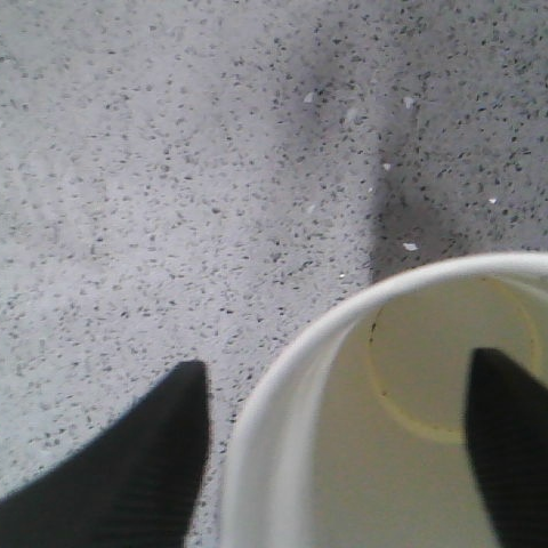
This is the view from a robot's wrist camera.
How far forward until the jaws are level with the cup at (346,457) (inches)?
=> 1.1 inches
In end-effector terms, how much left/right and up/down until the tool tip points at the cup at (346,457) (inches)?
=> right by 0.1 inches, down by 1.7 inches
